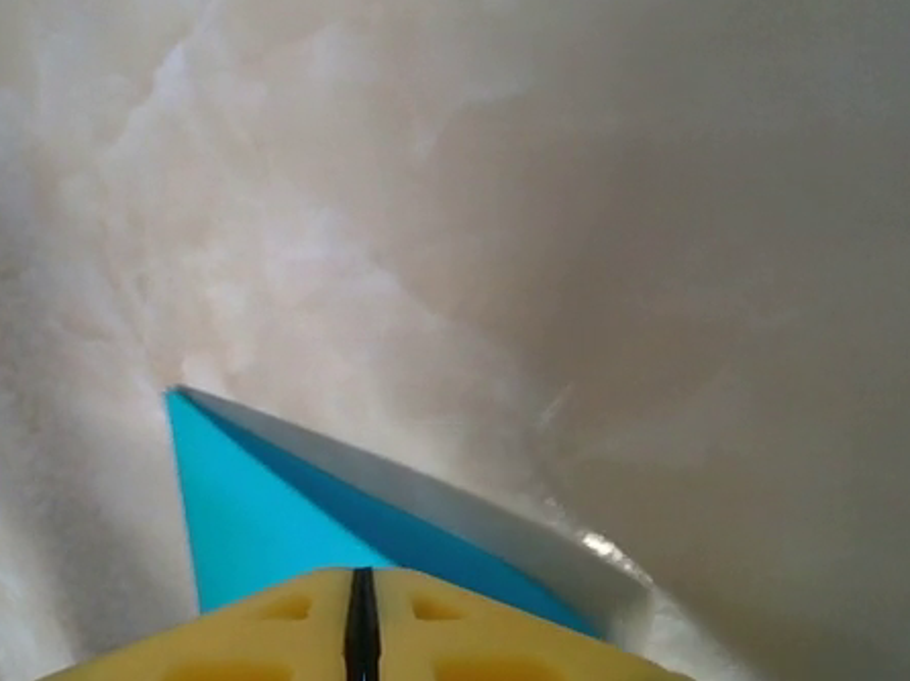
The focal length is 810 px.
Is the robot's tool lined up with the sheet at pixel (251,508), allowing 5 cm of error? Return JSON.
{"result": true}

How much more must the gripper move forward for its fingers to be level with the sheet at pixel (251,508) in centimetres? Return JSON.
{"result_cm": 4.4}

